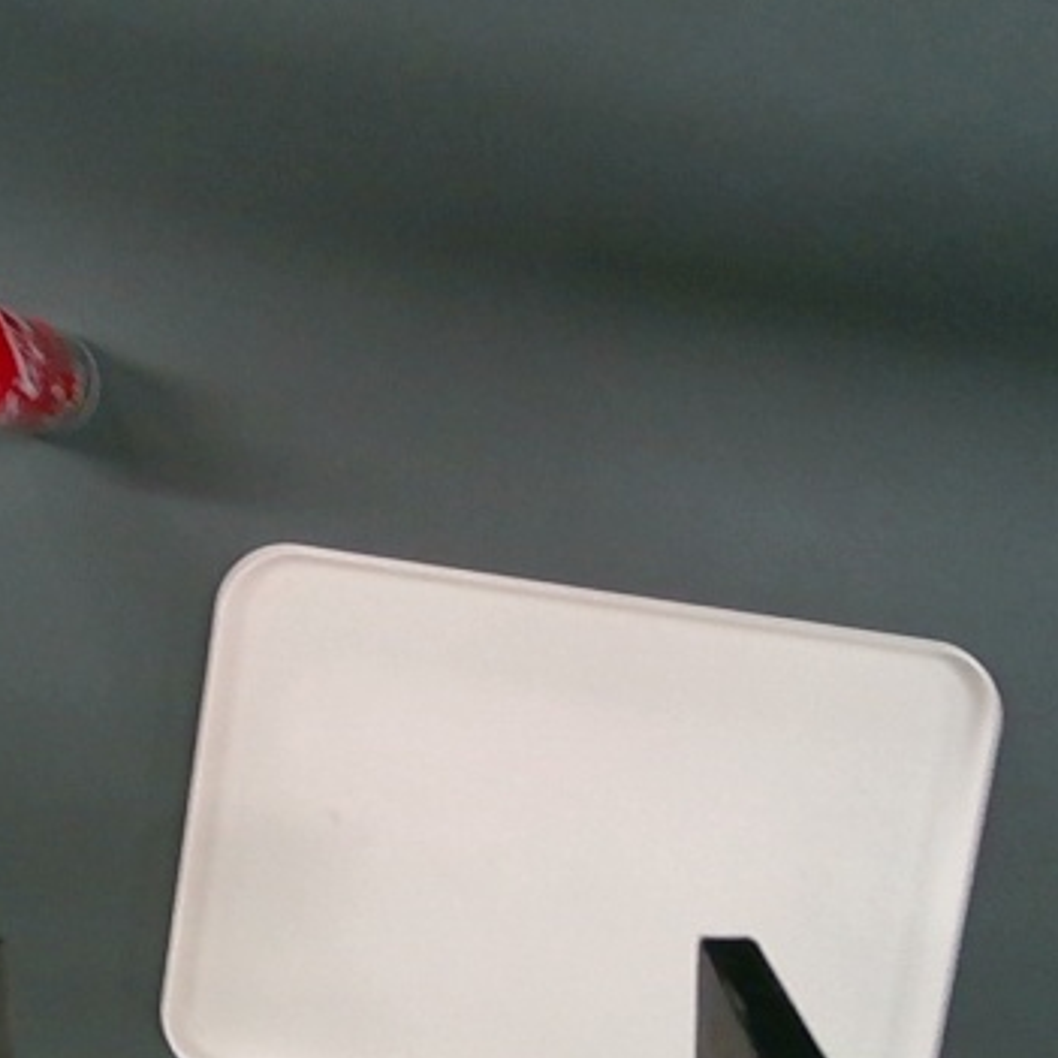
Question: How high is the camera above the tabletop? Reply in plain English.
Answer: The camera is at 0.559 m.

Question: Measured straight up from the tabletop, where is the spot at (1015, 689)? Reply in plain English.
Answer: It's 0.000 m up.

